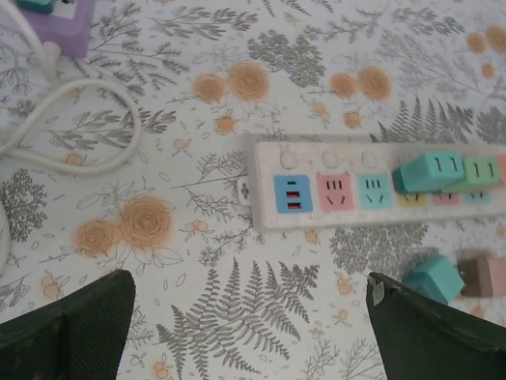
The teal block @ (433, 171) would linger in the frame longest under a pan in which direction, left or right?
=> right
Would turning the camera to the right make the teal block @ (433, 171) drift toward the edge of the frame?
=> no
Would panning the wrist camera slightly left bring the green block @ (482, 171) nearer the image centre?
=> no
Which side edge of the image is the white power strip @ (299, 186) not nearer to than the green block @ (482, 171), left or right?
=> right
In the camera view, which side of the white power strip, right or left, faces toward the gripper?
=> left
